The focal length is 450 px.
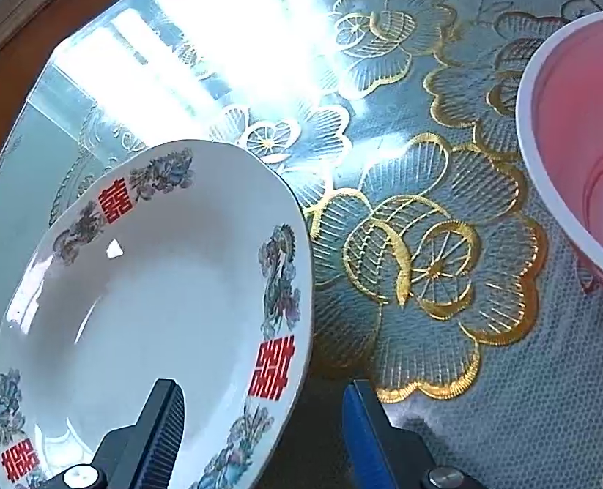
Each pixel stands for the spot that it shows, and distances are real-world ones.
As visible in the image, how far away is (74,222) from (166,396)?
0.564ft

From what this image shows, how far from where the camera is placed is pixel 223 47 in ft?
1.09

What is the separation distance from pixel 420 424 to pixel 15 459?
0.19m

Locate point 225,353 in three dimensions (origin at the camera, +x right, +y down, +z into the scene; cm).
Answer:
(-3.1, 4.5, 18.0)

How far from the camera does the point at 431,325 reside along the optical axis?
15.9cm

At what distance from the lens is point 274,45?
0.30 meters

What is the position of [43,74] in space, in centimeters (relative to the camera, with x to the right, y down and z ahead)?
(-38.7, -26.9, 57.3)

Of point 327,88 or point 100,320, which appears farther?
point 327,88

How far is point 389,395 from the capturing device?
0.505 ft

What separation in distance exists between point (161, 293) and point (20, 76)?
1.56 m

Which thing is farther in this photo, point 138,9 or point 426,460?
point 138,9

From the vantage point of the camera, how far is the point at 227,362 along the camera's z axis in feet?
0.58

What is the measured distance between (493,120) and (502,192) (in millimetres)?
40

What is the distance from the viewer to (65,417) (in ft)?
0.65

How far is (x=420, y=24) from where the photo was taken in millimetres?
242

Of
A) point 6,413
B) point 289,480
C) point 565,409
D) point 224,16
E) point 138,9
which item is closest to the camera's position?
point 565,409

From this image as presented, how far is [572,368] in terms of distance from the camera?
0.13 m

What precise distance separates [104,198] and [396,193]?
15.7 centimetres

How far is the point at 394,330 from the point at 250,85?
19.6cm

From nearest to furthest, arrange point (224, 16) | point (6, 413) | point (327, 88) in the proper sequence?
point (6, 413), point (327, 88), point (224, 16)

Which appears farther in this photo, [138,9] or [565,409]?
[138,9]

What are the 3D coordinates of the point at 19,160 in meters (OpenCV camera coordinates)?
(-0.325, -0.103, 0.445)

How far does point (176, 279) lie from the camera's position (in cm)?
21.4
